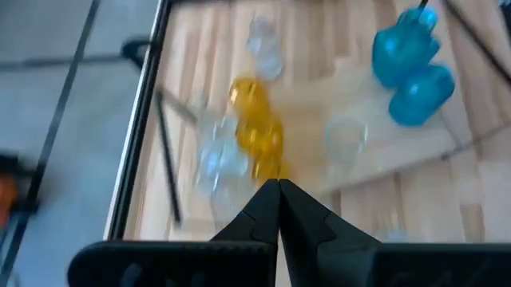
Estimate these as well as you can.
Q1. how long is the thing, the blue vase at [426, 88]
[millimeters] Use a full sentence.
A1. Tip to tip, the blue vase at [426, 88] measures about 105 mm.

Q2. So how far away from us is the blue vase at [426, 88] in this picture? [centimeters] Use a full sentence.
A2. The blue vase at [426, 88] is at a depth of 34.9 cm.

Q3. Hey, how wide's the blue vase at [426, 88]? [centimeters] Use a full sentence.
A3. The estimated width of the blue vase at [426, 88] is 5.9 cm.

